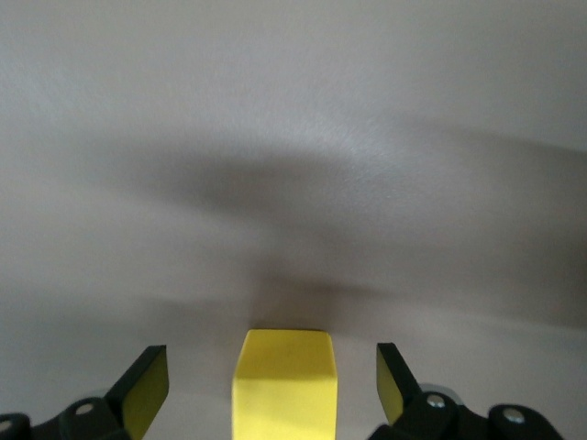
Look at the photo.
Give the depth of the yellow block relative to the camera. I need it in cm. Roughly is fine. 16 centimeters
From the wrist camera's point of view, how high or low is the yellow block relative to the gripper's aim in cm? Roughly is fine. Down 1 centimeter
